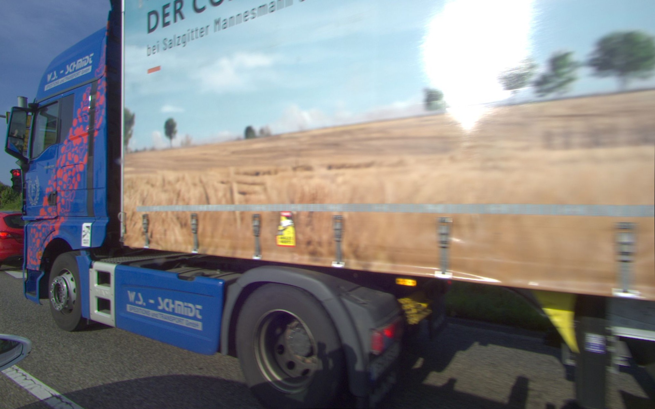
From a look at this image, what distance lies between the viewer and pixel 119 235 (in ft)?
10.9

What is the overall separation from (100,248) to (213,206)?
7.69 ft

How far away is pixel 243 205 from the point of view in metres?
2.52

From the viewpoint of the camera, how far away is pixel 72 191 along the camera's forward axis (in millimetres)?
4137

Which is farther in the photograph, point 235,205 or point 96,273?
point 96,273

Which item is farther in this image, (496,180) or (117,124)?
(117,124)

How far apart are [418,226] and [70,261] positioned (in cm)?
439

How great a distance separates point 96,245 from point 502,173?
4126 millimetres

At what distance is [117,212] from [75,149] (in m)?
0.91

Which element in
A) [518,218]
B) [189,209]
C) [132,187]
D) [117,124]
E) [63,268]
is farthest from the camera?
[63,268]

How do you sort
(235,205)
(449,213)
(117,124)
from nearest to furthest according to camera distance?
(449,213), (235,205), (117,124)

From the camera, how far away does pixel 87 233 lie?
154 inches

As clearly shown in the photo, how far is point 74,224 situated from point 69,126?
47.1 inches

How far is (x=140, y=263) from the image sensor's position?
143 inches

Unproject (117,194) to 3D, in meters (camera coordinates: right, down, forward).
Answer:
(-2.52, -0.19, 4.01)

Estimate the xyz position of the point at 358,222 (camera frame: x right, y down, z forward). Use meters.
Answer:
(0.23, 0.08, 2.56)

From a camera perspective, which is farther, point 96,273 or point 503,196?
point 96,273

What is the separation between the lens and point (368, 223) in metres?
2.52

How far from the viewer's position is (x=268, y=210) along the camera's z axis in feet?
7.77

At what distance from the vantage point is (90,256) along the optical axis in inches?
158

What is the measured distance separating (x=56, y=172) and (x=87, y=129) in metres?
0.83

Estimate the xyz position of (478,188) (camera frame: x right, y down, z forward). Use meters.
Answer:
(0.91, -0.13, 2.02)

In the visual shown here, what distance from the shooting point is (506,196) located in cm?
206
